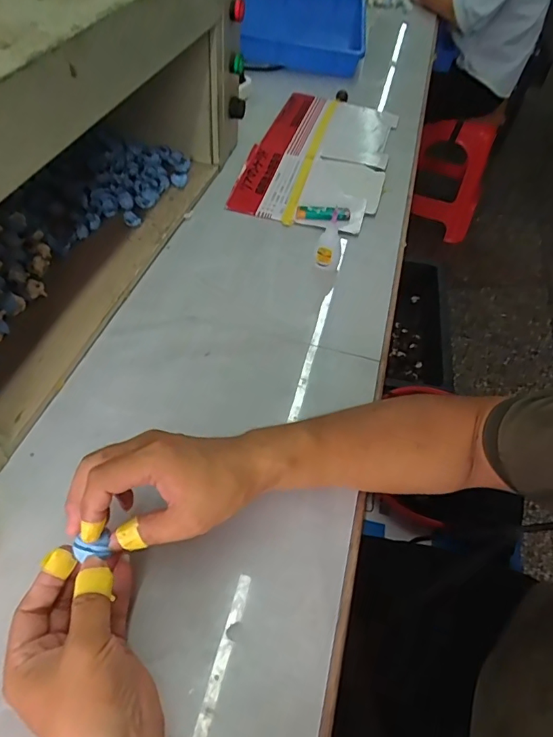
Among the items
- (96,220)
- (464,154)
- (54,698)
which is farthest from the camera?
(464,154)

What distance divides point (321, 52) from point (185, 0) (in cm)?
54.6

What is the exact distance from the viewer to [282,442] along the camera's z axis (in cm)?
40.0

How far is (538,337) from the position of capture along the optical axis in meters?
1.611

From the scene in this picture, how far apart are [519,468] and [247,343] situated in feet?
1.007

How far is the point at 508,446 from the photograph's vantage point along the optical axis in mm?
406

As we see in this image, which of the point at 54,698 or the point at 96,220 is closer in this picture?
the point at 54,698

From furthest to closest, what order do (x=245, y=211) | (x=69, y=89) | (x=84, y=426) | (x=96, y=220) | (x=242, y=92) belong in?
(x=242, y=92)
(x=245, y=211)
(x=96, y=220)
(x=84, y=426)
(x=69, y=89)

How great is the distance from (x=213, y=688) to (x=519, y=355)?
148.5 cm

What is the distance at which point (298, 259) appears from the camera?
0.703 m

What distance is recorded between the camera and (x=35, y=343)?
1.733 feet

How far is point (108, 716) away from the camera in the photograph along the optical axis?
0.286 meters

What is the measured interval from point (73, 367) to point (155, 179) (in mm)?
343

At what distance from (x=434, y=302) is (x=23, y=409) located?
960 mm

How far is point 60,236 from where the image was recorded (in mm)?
626

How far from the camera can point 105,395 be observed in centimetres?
51.1

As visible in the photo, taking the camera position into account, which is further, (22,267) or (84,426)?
(22,267)

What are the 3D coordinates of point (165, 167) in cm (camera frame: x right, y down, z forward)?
(-16.7, -30.4, 74.1)

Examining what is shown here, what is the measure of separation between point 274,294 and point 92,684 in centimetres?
52.4

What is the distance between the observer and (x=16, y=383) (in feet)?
1.637

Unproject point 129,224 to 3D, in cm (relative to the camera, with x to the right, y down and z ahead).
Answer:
(-19.7, -19.4, 65.7)

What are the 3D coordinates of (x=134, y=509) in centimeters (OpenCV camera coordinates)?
(-11.6, 11.5, 39.9)
